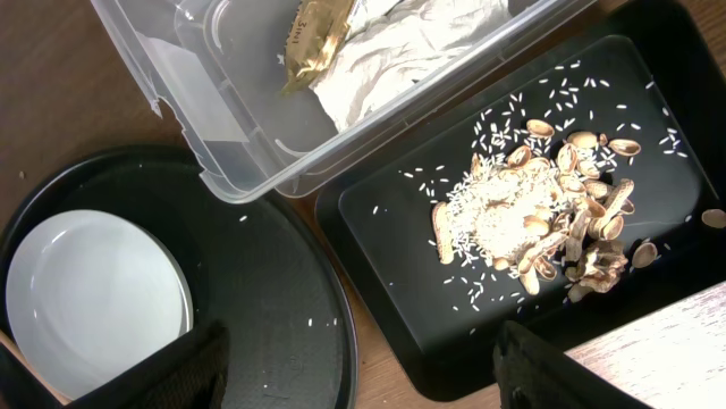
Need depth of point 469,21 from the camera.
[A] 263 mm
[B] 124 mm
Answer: A
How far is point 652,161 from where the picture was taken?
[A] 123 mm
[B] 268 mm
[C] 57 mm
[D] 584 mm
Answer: B
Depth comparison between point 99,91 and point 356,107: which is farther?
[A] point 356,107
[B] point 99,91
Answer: B
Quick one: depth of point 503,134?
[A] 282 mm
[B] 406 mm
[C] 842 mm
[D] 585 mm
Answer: A
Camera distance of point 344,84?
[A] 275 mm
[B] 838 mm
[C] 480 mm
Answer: A
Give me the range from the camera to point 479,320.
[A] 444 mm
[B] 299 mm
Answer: B
